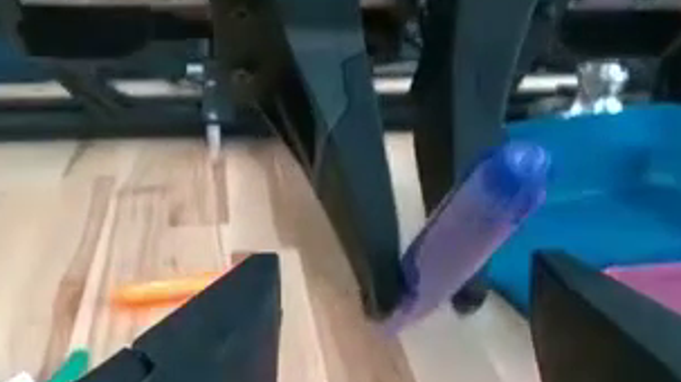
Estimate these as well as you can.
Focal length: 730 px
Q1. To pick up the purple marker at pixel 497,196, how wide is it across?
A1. 12 millimeters

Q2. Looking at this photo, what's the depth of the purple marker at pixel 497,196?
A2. 111 millimeters

